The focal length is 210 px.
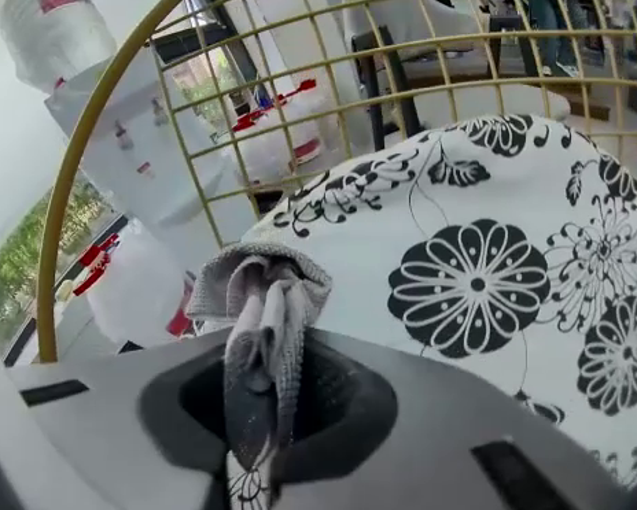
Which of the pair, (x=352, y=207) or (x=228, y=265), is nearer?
(x=228, y=265)

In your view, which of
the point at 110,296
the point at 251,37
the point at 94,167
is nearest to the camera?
the point at 94,167

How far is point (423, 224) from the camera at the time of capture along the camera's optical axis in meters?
0.135

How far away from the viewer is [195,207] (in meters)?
0.482

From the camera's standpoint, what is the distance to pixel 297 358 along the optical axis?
3.54 inches

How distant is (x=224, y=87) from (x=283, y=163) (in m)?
0.964

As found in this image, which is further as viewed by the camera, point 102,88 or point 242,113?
point 242,113

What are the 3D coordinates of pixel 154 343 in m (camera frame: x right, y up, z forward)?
(-0.442, -0.268, 0.462)

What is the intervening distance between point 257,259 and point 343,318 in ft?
0.213

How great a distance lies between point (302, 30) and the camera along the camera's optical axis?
30.71 inches

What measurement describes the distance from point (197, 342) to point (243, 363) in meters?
0.023

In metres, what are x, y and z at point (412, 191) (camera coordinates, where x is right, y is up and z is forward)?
(0.063, 0.040, 0.131)

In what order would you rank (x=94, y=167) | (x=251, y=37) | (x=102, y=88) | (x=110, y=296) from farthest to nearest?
1. (x=251, y=37)
2. (x=110, y=296)
3. (x=94, y=167)
4. (x=102, y=88)

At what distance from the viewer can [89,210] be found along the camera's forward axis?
2.632 ft

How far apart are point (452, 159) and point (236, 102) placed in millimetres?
1278

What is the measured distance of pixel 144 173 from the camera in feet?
1.196

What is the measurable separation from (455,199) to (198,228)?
1.872 feet

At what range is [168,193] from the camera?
0.418 meters

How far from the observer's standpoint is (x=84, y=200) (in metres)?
0.761

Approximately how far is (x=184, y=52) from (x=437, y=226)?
1.510 meters

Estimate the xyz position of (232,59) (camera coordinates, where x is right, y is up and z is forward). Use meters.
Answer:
(-0.554, 1.381, 1.002)

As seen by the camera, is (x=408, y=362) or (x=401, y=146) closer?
(x=408, y=362)

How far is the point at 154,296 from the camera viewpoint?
1.536ft
